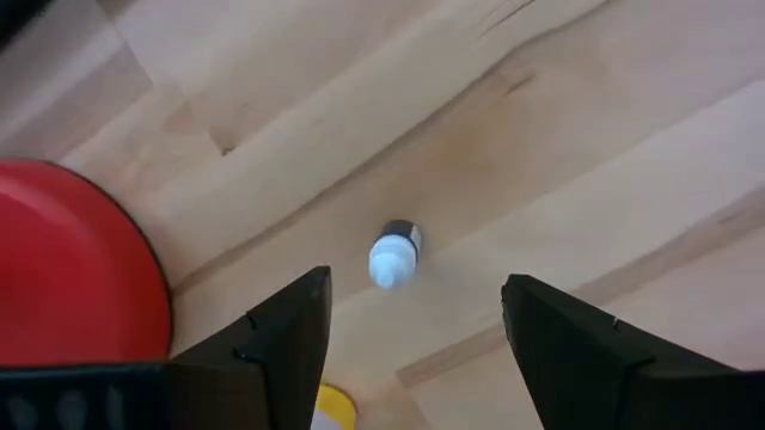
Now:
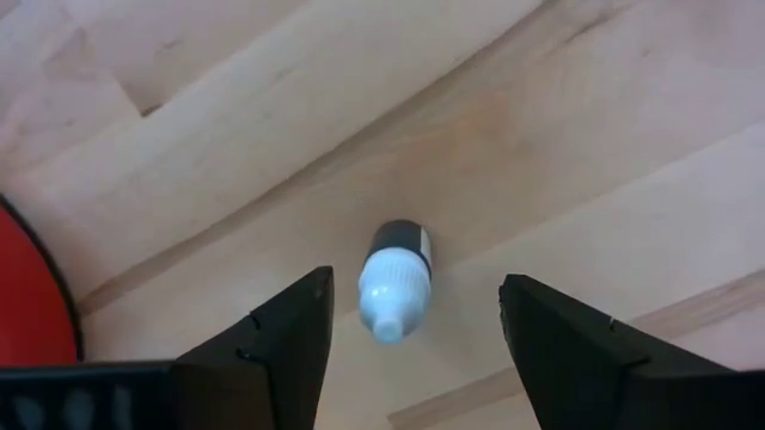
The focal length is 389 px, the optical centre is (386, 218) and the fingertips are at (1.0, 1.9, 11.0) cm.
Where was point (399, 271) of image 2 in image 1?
[394, 247]
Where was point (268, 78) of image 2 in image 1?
[308, 126]
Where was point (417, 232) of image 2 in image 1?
[410, 227]
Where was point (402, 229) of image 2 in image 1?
[398, 225]
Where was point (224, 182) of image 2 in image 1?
[275, 197]
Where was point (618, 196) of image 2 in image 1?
[555, 195]
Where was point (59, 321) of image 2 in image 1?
[158, 303]
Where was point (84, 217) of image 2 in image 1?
[180, 225]
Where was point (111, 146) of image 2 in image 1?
[201, 175]
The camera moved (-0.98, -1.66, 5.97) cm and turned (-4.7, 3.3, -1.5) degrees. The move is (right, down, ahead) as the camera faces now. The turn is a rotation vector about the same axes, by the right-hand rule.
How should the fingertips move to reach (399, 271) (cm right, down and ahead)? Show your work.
Match in image 1: (394, 247)
Lens distortion: small
Without the rotation = (394, 247) rotated by (4.7, -3.3, 1.5) degrees = (371, 215)
Parallax in y = 215 - 271 = -56 px
Pixels from centre = 215 - 218 = -3 px
Depth = (focal length · move down - pixels from centre · move ahead) / parallax = (389 · (-1.66) - (-3) · 5.97) / (-56) = (-645.74 - (-17.91)) / (-56) = -627.83 / (-56) = 11.2 cm
Right of the camera = (x - centre x) · depth / focal length = (399 - 386) · 11.2 / 389 = 0.4 cm
Down from the camera = (y - centre y) · depth / focal length = (271 - 218) · 11.2 / 389 = 1.5 cm
Offset = (right, down, depth) - fingertips = (0.4, 1.5, 11.2) - (1.0, 1.9, 11.0) = (-0.6, -0.4, 0.2) cm
If I closed now, would that point be between the fingertips? yes
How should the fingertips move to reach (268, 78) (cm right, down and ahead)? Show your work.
Match in image 1: (308, 126)
Lens distortion: small
Without the rotation = (308, 126) rotated by (4.7, -3.3, 1.5) degrees = (285, 88)
Parallax in x = 285 - 268 = 17 px
Pixels from centre = 285 - 386 = -101 px
Depth = (focal length · move right - pixels from centre · move ahead) / parallax = (389 · (-0.98) - (-101) · 5.97) / 17 = (-381.22 - (-602.97)) / 17 = 221.75 / 17 = 13.0 cm
Right of the camera = (x - centre x) · depth / focal length = (268 - 386) · 13.0 / 389 = -3.9 cm
Down from the camera = (y - centre y) · depth / focal length = (78 - 218) · 13.0 / 389 = -4.7 cm
Offset = (right, down, depth) - fingertips = (-3.9, -4.7, 13.0) - (1.0, 1.9, 11.0) = (-4.9, -6.6, 2.0) cm
If I closed now, would that point be between the fingertips? no
